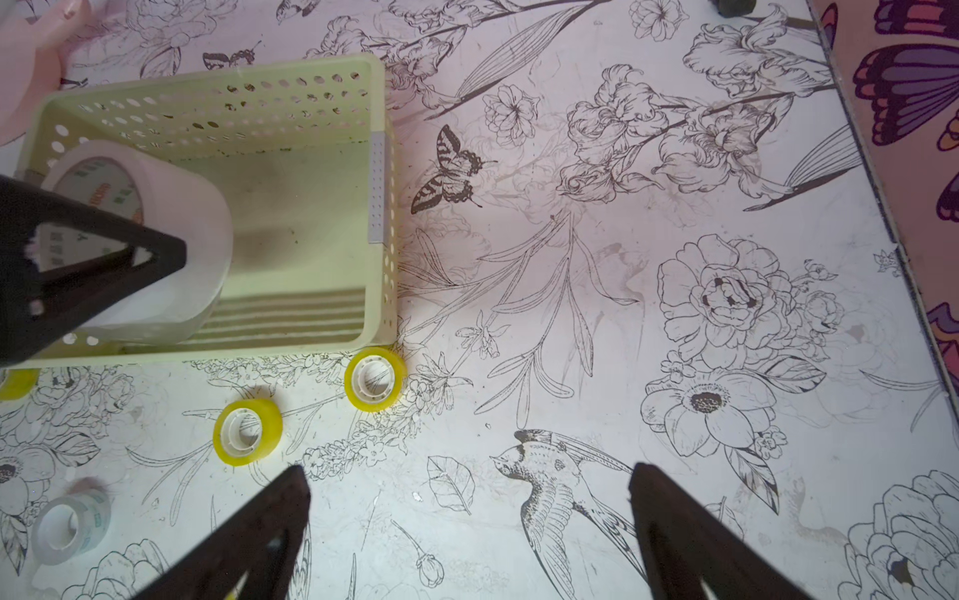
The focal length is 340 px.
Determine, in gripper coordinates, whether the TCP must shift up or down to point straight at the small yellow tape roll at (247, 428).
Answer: It's down in the gripper's frame.
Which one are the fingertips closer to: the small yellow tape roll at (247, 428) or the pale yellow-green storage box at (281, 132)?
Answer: That would be the small yellow tape roll.
